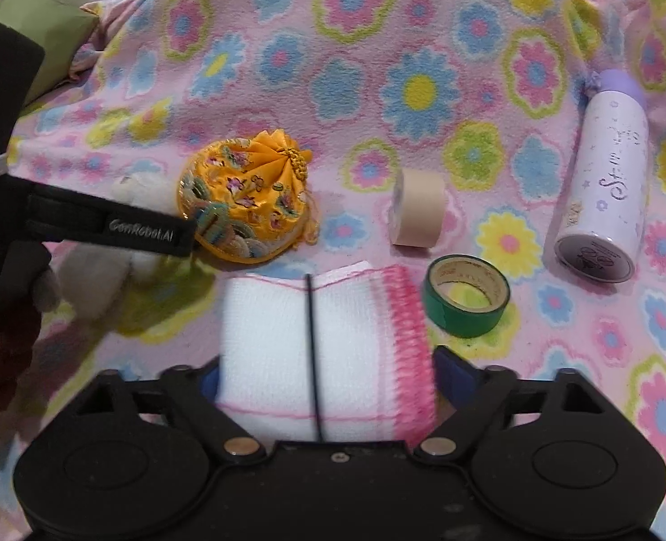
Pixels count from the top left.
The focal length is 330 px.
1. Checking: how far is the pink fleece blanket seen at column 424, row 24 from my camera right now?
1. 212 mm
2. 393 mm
1.
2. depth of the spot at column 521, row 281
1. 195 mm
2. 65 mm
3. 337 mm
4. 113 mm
1.
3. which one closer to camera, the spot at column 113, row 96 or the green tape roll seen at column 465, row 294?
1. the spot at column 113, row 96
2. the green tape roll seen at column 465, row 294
2.
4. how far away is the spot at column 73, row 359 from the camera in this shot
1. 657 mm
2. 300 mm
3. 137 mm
3.
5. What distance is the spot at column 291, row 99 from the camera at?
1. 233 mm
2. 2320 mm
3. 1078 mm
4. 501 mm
1.
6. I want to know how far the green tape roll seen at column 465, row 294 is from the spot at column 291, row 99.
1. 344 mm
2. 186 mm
2.
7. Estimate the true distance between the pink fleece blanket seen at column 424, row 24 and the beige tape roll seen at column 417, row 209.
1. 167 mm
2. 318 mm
1.
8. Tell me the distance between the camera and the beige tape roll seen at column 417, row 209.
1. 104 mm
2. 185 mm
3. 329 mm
2.
